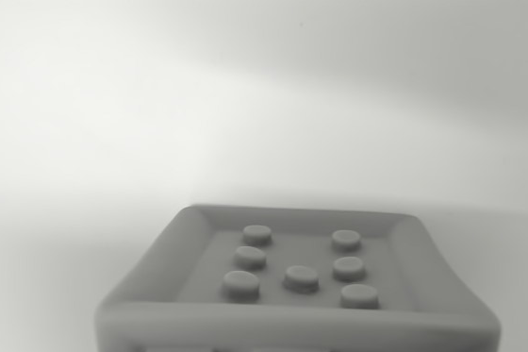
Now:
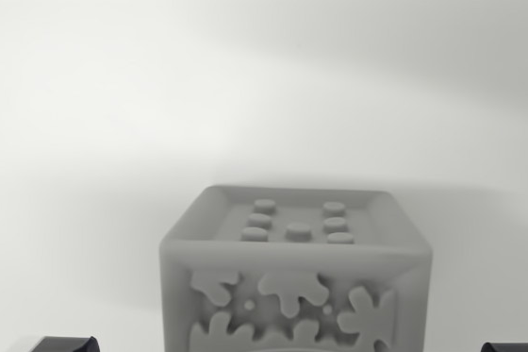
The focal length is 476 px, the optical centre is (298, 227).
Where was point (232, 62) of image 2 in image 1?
[217, 49]
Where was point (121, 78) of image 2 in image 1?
[72, 67]
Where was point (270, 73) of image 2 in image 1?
[266, 64]
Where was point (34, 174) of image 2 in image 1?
out of view
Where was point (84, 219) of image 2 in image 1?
[27, 246]
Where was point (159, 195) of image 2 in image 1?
[123, 218]
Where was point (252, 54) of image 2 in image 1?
[243, 38]
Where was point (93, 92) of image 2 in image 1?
[37, 84]
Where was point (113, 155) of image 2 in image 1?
[63, 166]
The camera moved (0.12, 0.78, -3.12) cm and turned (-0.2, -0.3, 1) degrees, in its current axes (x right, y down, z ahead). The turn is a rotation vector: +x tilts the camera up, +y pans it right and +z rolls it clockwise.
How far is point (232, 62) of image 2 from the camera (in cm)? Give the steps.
Match in image 1: (217, 49)
Lens distortion: small
Corrected for the turn = (217, 49) rotated by (0.2, 0.3, -1) degrees = (216, 49)
Parallax in x = 216 - 232 = -16 px
Pixels from centre = 216 - 298 = -82 px
Depth = (focal length * move right - pixels from centre * move ahead) / parallax = (476 * 0.12 - (-82) * (-3.12)) / (-16) = (57.12 - 255.84) / (-16) = -198.72 / (-16) = 12.4 cm
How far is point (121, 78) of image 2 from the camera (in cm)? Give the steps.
Match in image 1: (72, 67)
Lens distortion: small
Corrected for the turn = (72, 67) rotated by (0.2, 0.3, -1) degrees = (72, 69)
Parallax in x = 72 - 121 = -49 px
Pixels from centre = 72 - 298 = -226 px
Depth = (focal length * move right - pixels from centre * move ahead) / parallax = (476 * 0.12 - (-226) * (-3.12)) / (-49) = (57.12 - 705.12) / (-49) = -648 / (-49) = 13.2 cm
